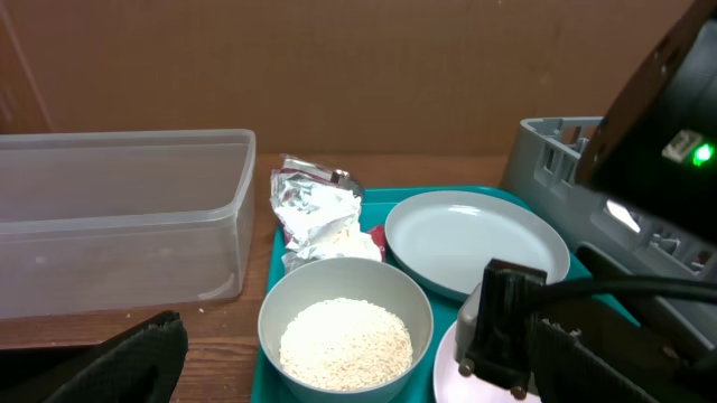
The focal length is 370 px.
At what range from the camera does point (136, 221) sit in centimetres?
25.5

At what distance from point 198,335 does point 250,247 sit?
11.6 centimetres

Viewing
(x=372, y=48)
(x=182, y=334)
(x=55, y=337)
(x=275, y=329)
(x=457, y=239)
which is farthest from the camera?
(x=372, y=48)

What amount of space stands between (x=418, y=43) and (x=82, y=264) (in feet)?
1.624

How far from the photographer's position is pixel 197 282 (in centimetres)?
30.4

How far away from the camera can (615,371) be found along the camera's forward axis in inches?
2.61

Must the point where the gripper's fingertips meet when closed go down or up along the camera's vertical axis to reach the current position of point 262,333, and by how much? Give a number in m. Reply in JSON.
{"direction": "down", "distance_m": 0.052}

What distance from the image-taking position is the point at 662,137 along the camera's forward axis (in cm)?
8.3

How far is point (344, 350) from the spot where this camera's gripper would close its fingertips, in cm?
18.1

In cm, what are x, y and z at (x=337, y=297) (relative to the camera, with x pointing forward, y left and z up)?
(30.6, 1.9, -7.9)

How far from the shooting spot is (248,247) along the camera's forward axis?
36.4 cm

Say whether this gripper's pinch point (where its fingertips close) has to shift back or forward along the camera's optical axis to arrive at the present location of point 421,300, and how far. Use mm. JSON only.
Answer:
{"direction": "forward", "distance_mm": 171}

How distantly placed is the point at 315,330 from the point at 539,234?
273mm

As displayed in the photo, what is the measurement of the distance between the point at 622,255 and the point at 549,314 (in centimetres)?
26.6

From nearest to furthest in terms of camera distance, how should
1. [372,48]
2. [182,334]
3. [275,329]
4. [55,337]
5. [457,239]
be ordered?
[182,334], [275,329], [55,337], [457,239], [372,48]

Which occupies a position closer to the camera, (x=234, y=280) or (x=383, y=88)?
(x=234, y=280)

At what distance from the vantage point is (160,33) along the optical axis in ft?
1.734

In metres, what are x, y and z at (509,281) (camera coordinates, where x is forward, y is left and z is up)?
(0.123, -0.051, -0.027)

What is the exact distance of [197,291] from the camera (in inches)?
12.25

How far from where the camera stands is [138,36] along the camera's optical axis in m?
0.531

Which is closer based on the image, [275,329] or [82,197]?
[275,329]

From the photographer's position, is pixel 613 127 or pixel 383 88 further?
pixel 383 88

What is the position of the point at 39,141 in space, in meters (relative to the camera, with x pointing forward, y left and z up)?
(0.378, 0.337, 0.065)

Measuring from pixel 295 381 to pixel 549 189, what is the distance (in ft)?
1.157

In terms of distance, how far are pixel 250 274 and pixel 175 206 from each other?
15.5cm

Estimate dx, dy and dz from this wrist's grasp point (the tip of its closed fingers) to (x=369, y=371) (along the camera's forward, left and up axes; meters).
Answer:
(0.150, -0.007, -0.080)

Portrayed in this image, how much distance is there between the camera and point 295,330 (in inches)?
10.87
